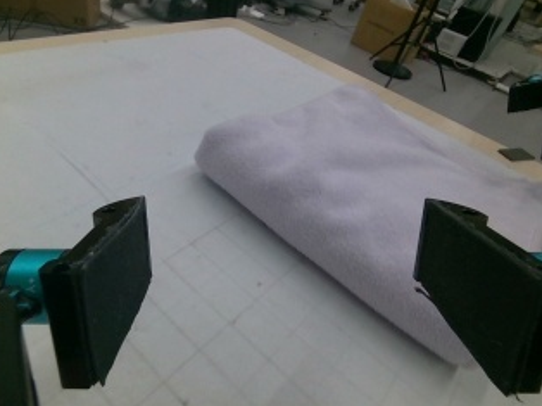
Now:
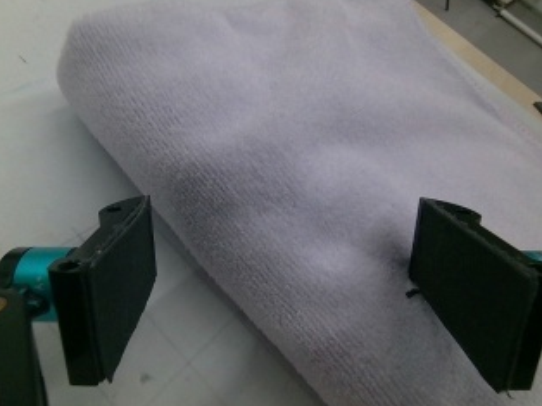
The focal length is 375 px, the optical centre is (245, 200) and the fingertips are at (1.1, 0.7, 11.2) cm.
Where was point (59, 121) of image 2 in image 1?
[195, 180]
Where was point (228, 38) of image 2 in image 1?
[277, 129]
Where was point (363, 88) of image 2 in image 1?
[350, 144]
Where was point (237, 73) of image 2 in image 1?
[283, 143]
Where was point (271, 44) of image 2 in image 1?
[298, 129]
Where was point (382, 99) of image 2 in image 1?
[362, 149]
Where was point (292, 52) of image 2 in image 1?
[309, 131]
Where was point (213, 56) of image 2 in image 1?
[271, 137]
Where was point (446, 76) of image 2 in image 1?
[405, 136]
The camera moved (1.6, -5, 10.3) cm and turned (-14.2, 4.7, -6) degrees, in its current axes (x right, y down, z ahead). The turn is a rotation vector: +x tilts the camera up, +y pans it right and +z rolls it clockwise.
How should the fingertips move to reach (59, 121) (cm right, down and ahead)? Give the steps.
Match in image 1: (195, 180)
Lens distortion: small
Without the rotation = (195, 180) rotated by (14.2, -4.7, 6) degrees = (168, 75)
Shift in x = 168 − 59 = 109 px
Pixels from centre = 168 − 245 = -77 px
Depth = (focal length × move right − pixels from centre × move ahead) ÷ shift = (375 × 1.6 − (-77) × 10.3) ÷ 109 = (600 − (-793.1)) ÷ 109 = 1393.1 ÷ 109 = 12.8 cm
Right of the camera = (x − centre x) × depth ÷ focal length = (59 − 245) × 12.8 ÷ 375 = -6.3 cm
Down from the camera = (y − centre y) × depth ÷ focal length = (121 − 200) × 12.8 ÷ 375 = -2.7 cm
From the fingertips = (right, down, depth) − fingertips = (-6.3, -2.7, 12.8) − (1.1, 0.7, 11.2) = (-7.4, -3.4, 1.6) cm
Would closing now pinch that exact spot? no
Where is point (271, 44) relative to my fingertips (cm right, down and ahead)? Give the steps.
Match in image 1: (298, 129)
Lens distortion: small, but the parallax is too slight for a reliable depth
Estimated depth ≈ 13.0 cm
Right of the camera = (x − centre x) × depth ÷ focal length = (271 − 245) × 13.0 ÷ 375 = 0.9 cm
Down from the camera = (y − centre y) × depth ÷ focal length = (44 − 200) × 13.0 ÷ 375 = -5.4 cm
From the fingertips = (right, down, depth) − fingertips = (0.9, -5.4, 13.0) − (1.1, 0.7, 11.2) = (-0.2, -6.1, 1.8) cm
Would closing now pinch that exact spot? no
